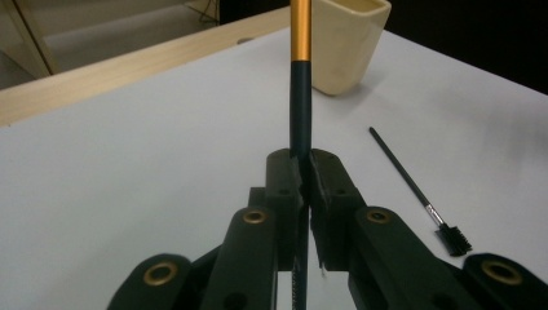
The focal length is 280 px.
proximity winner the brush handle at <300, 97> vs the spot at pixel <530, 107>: the brush handle at <300, 97>
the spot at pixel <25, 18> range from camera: 107.0 cm
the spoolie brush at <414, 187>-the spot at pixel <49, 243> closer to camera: the spot at pixel <49, 243>
